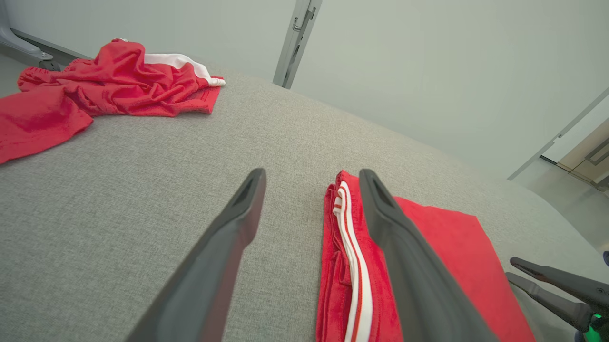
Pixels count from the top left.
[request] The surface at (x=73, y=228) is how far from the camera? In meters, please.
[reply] 0.159 m, roughly.
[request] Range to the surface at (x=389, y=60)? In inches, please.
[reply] That's 27.1 in.
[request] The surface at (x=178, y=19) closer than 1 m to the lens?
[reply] yes
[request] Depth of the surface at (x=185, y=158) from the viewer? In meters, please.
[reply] That's 0.228 m.
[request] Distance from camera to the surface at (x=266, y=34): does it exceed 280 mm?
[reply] yes
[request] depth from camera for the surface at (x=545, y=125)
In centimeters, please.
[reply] Roughly 73.7 cm.
